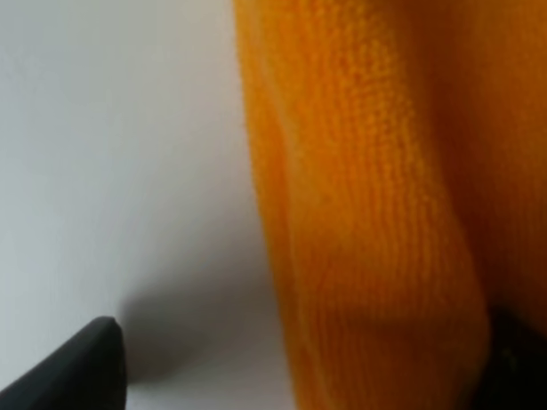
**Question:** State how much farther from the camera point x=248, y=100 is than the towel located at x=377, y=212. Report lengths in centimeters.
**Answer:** About 2.0 cm.

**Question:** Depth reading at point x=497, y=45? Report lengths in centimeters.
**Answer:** About 10.2 cm.

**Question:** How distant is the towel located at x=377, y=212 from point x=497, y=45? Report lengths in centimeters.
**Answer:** About 4.1 cm.

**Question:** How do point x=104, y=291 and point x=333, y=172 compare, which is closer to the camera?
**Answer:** Point x=333, y=172.

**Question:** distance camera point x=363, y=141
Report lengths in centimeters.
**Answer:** About 8.9 cm.

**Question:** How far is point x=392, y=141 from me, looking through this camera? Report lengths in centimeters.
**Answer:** About 8.9 cm.

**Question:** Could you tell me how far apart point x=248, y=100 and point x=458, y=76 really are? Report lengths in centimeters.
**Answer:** About 4.1 cm.

